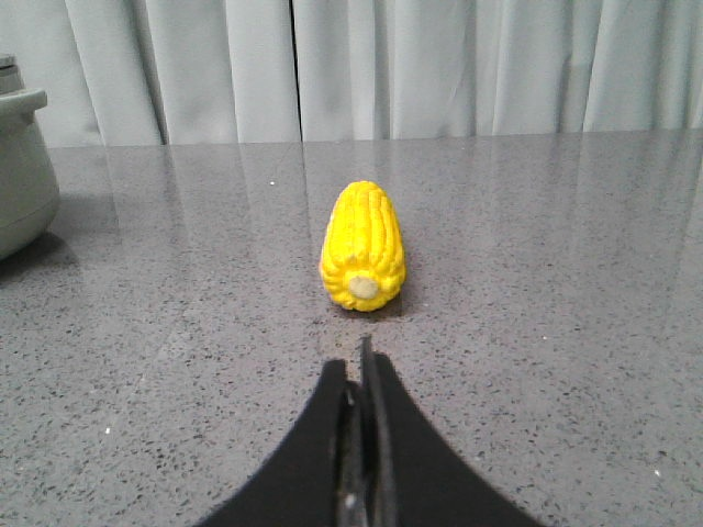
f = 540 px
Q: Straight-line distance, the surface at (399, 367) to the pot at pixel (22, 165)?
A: 31cm
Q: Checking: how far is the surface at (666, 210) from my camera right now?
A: 46cm
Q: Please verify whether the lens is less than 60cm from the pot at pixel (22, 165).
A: yes
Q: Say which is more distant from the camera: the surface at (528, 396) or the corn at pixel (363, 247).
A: the corn at pixel (363, 247)
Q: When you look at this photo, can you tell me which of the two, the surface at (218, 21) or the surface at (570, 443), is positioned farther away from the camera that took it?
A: the surface at (218, 21)
